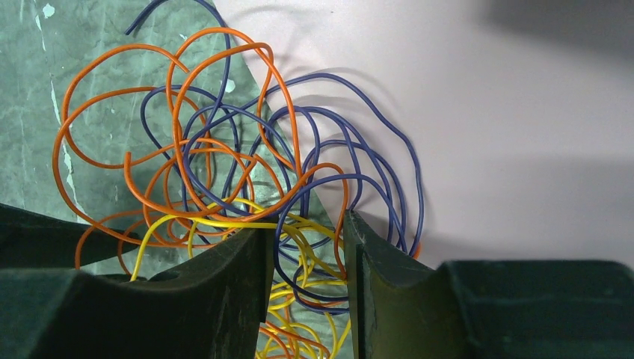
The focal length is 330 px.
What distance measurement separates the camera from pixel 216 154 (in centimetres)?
16.5

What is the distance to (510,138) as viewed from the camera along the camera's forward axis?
0.122 meters

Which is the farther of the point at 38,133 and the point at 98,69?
the point at 38,133

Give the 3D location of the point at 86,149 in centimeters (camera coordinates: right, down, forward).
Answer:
(-14.2, -1.7, 19.2)

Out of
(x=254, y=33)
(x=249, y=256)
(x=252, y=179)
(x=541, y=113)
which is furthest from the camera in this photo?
(x=252, y=179)

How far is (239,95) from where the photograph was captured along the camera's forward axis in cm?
15.2

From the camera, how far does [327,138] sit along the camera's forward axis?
0.144 meters

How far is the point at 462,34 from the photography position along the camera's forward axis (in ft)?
0.384

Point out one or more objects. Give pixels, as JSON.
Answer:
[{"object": "cables", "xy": [224, 171]}]

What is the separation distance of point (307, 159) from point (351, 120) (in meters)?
0.026

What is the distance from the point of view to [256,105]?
0.480ft

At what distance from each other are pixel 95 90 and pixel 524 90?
20.8cm

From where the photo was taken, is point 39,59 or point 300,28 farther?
point 39,59

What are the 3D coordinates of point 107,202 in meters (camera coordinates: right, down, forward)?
(-0.134, 0.015, 0.200)

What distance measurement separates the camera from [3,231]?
0.144m

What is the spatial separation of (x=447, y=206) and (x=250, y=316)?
90 millimetres

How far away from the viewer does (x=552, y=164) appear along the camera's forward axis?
12.0 cm

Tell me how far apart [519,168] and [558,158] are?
0.013 meters
